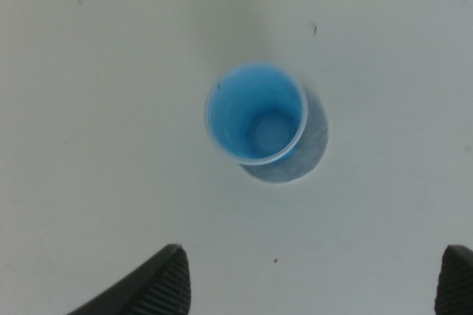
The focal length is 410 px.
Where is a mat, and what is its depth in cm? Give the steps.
Location: (309, 149)
Endpoints: (265, 181), (323, 109)
Apparent span = sqrt((323 - 265)^2 + (181 - 109)^2) = 92 px
Physical span ≈ 8.2 cm
Distance from the camera = focal length * physical span / apparent span = 410 * 8.2 / 92 = 36.5 cm
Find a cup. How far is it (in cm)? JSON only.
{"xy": [256, 111], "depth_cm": 36.2}
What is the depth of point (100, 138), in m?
0.390
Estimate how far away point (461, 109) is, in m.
0.356
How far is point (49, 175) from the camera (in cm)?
39.0
